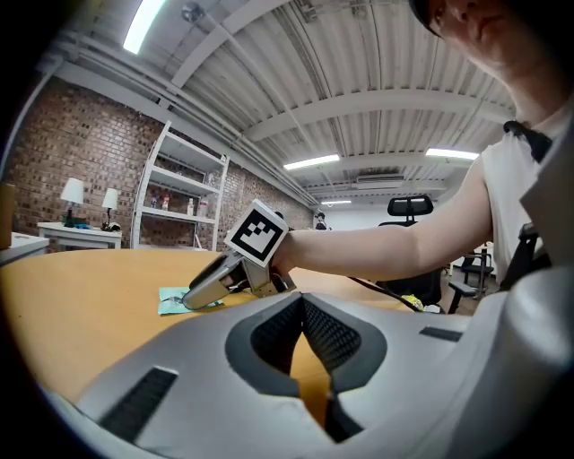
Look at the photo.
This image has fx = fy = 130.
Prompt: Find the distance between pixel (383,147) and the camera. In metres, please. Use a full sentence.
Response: Pixel (383,147) appears at a camera distance of 2.294 metres.

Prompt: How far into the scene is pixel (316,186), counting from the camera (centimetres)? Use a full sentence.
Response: From where the picture was taken, pixel (316,186) is about 428.7 centimetres away.

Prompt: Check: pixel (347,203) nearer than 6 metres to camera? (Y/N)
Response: Y

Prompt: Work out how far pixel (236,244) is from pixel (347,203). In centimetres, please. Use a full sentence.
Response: Taking depth into account, pixel (236,244) and pixel (347,203) are 487.1 centimetres apart.

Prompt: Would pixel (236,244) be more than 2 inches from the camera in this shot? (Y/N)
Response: Y

